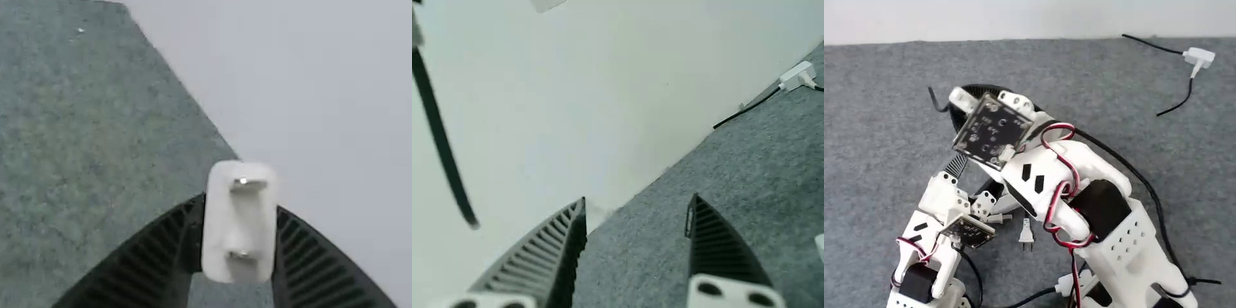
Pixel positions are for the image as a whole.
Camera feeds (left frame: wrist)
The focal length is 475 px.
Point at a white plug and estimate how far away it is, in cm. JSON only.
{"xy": [240, 197], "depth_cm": 12.1}
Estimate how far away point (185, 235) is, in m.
0.107
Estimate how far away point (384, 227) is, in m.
0.481
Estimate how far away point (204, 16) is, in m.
0.622
